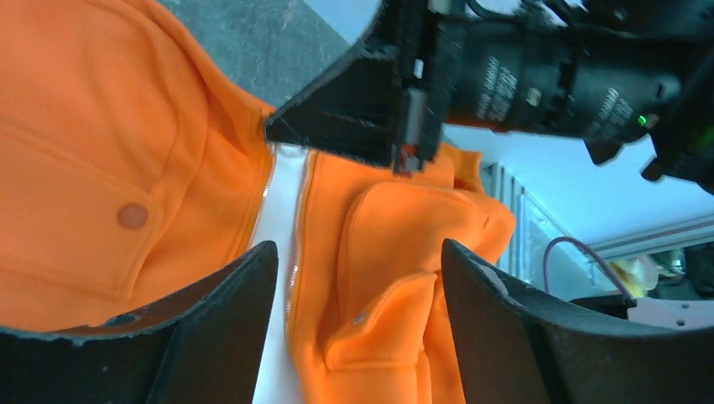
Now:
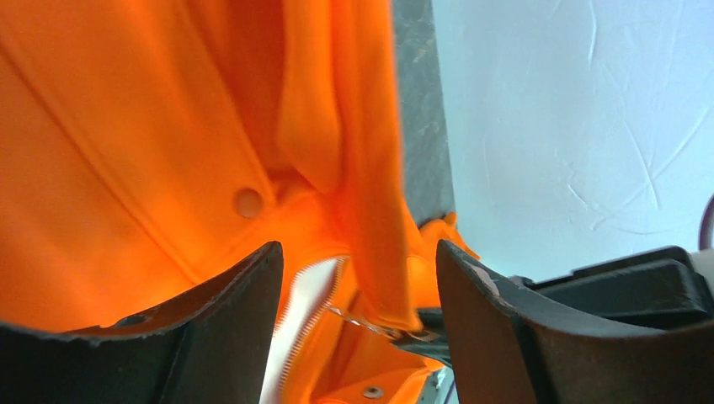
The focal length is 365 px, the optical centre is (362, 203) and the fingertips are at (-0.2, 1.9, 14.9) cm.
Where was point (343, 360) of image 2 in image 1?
[341, 302]
